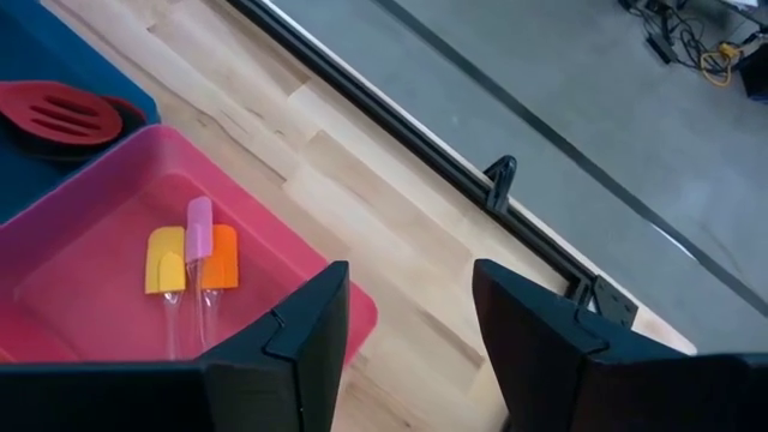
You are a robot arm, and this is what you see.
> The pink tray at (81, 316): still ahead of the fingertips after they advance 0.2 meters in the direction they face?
No.
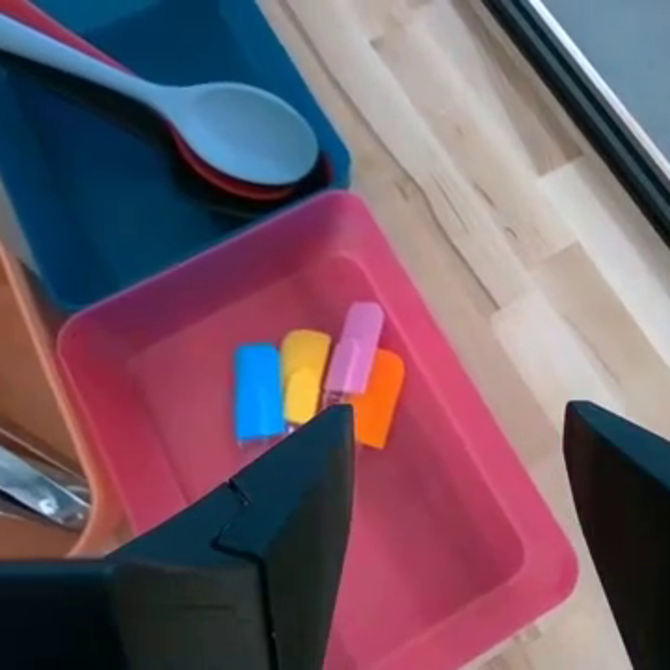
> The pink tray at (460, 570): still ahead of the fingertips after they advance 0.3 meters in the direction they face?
No.
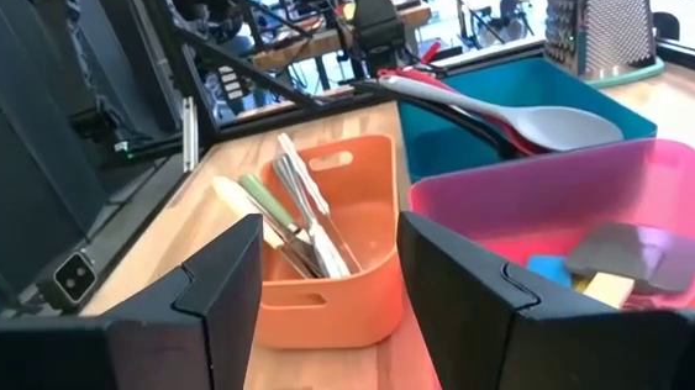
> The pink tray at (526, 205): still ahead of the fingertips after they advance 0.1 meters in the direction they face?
Yes.
